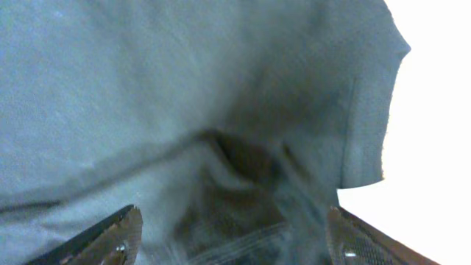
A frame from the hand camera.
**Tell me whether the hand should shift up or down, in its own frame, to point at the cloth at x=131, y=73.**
up

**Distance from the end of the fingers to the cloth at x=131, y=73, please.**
roughly 0.105 meters

